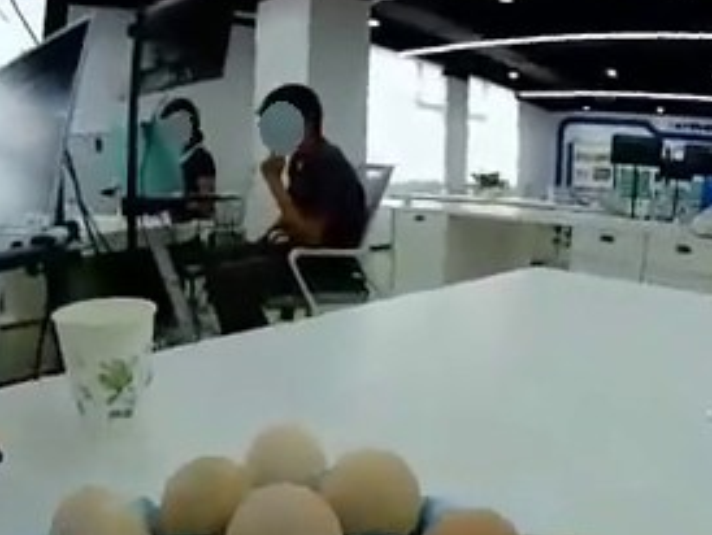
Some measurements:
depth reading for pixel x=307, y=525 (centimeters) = 16
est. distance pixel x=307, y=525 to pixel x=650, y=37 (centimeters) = 552
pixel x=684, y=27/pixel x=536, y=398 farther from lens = pixel x=684, y=27
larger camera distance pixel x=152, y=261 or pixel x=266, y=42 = pixel x=266, y=42
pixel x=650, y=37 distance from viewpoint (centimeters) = 433
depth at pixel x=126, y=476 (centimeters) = 28
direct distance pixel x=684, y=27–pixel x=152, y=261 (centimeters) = 496
